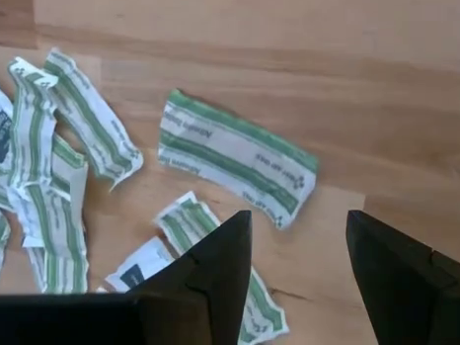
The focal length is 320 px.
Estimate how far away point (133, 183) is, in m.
0.175
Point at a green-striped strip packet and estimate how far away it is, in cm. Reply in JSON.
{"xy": [213, 145], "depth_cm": 15.2}
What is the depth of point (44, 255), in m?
0.215
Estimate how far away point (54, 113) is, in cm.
18.3
